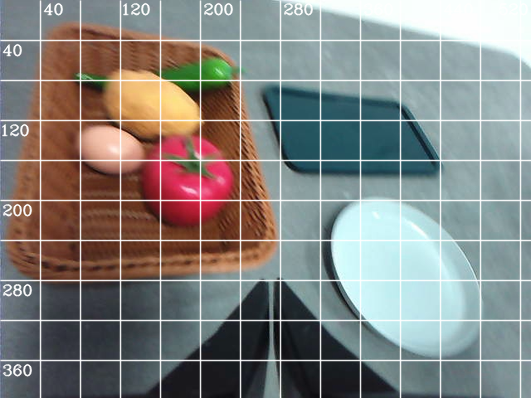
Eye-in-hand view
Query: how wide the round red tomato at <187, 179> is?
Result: 0.077 m
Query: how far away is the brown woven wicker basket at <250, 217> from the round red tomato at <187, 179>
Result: 0.070 m
